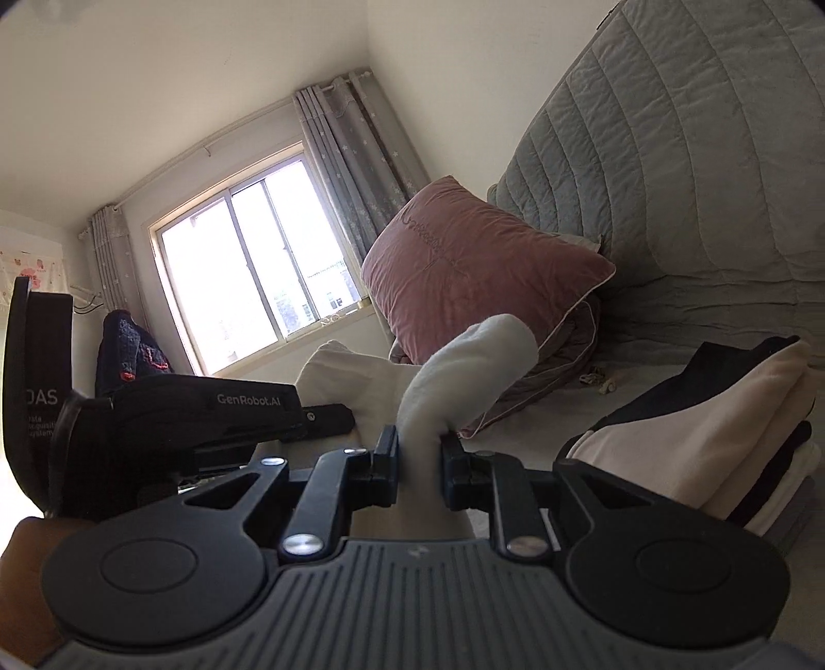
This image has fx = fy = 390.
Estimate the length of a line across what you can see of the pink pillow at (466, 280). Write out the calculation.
True size ≈ 37.6 cm
Opposite edges: (401, 345), (526, 223)
Size in the image = √((526 - 401)² + (345 - 223)²) = 175 px
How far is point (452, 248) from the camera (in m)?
0.78
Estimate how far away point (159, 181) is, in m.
2.40
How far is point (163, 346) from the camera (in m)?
2.43
